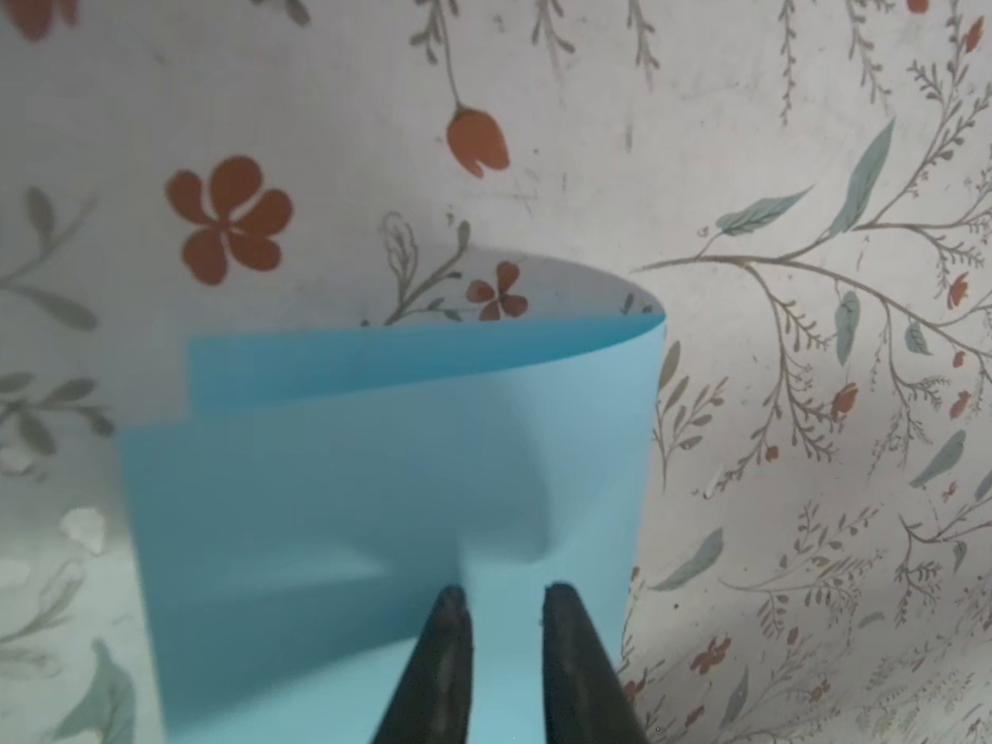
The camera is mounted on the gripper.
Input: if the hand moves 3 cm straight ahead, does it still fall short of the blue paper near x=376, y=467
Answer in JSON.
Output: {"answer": false}
